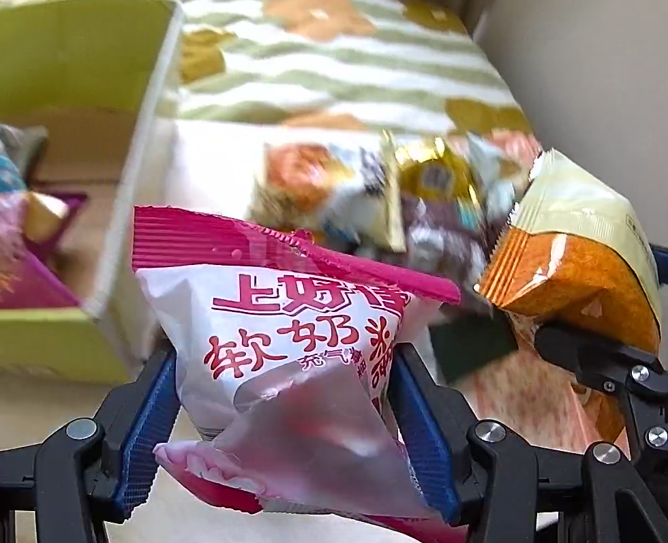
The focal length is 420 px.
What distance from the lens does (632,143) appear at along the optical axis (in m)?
0.746

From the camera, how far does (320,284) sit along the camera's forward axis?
10.8cm

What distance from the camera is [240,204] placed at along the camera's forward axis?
35.3 cm

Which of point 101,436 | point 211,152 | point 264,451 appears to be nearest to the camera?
point 101,436

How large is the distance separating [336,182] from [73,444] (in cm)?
29.2

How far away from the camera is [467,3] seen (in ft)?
4.156

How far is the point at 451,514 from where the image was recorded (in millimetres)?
67

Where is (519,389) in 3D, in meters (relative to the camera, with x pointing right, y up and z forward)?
(0.169, -0.107, 0.344)

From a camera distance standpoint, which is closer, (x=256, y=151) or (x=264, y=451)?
(x=264, y=451)

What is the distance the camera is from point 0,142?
257 mm

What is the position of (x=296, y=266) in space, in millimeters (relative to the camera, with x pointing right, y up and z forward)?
(-10, 2, 114)

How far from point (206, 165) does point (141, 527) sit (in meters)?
0.315

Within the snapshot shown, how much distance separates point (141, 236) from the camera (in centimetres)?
10.4

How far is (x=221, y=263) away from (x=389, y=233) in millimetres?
232

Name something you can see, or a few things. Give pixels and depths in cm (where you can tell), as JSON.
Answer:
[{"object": "pink-and-white snack bag", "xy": [287, 317], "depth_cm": 9.9}, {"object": "orange bag", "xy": [574, 249]}]

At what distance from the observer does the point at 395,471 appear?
3.98 inches

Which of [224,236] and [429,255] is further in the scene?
[429,255]

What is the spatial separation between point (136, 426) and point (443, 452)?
0.063m
